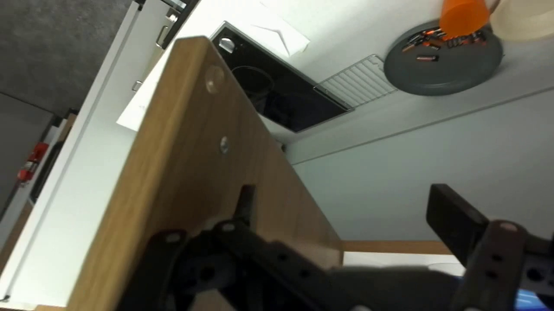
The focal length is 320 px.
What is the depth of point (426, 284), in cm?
8.9
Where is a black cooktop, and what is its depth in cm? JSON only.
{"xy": [298, 97], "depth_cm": 106.4}
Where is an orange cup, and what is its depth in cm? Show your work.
Position in the image: (463, 17)
Edge pixels: (439, 20), (488, 20)
Apparent size = 488 − 439 = 49 px
Real size ≈ 8.9 cm
Depth = focal length × real size / apparent size = 320 × 8.9 / 49 = 58.1 cm
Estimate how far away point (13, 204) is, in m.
3.472
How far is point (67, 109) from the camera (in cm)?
379.4
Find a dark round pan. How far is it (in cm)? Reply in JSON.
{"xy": [433, 82], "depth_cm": 82.2}
